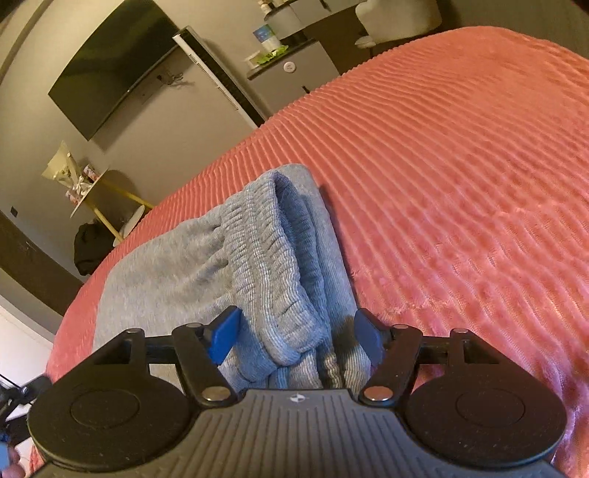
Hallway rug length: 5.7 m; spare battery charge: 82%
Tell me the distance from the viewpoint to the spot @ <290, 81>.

1.158 m.

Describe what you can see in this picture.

A black gripper is at a folded grey cloth lying on a ribbed coral-red surface, with a wall-mounted television, a small table and grey furniture in the room behind.

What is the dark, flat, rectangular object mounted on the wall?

It is a television.

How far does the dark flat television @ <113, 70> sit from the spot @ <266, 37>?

0.967 m.

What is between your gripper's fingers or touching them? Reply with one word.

Cloth

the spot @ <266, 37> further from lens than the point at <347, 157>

Yes.

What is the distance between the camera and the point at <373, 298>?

0.168 m.

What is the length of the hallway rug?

5.7 m

